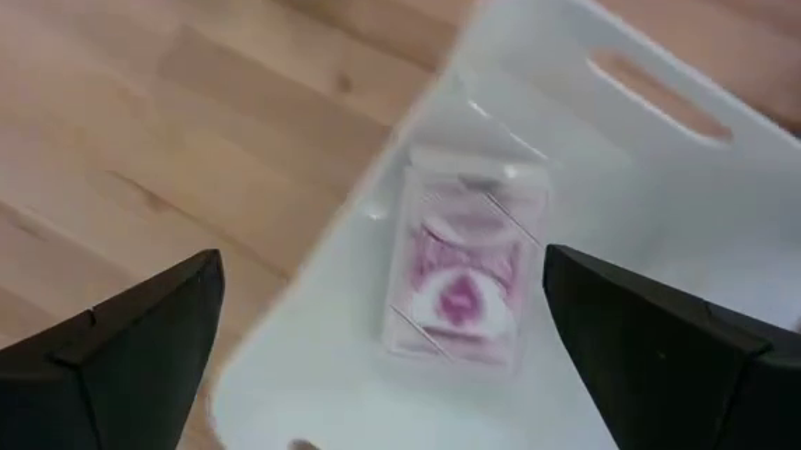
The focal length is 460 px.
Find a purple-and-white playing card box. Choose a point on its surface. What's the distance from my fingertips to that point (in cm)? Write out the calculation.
Where the fingertips would meet: pixel (395, 272), depth ~ 10.9 cm
Purple-and-white playing card box: pixel (475, 199), depth ~ 20.5 cm
Forward = object depth - fingertip depth = 20.5 - 10.9 = 9.6 cm
Right of the fingertips ~ 4.6 cm
Down from the fingertips ~ -1.7 cm
Distance = sqrt(forward**2 + right**2 + down**2) = sqrt(9.6**2 + 4.6**2 + (-1.7)**2) = 10.8 cm
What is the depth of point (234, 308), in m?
0.245
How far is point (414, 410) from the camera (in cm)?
23.0
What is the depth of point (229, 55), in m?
0.236
